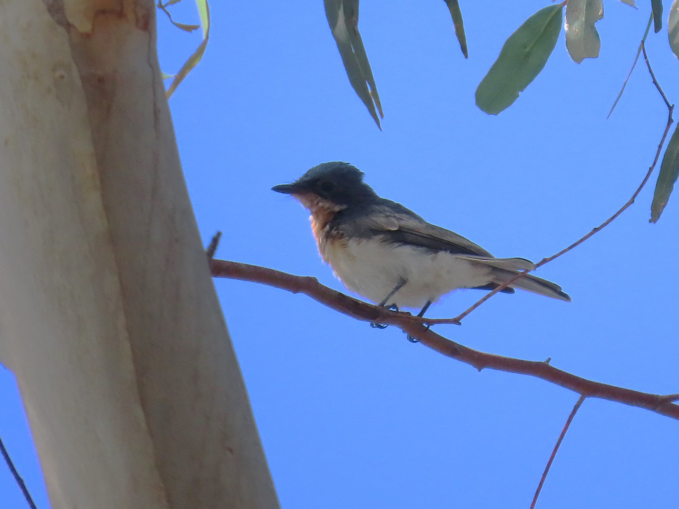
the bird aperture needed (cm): 5.5
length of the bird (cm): 14.5
